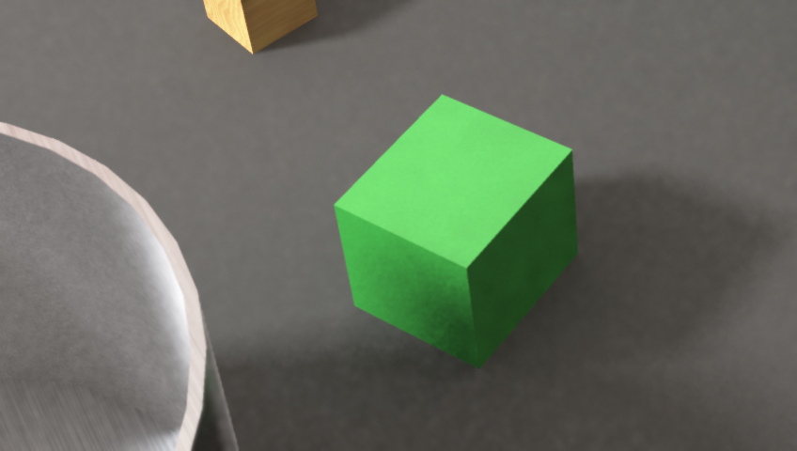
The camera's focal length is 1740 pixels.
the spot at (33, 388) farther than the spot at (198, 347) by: 0.12 m
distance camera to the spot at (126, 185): 0.37 m
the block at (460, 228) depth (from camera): 0.43 m
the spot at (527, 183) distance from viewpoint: 0.43 m
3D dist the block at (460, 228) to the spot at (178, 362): 0.08 m
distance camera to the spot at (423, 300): 0.44 m
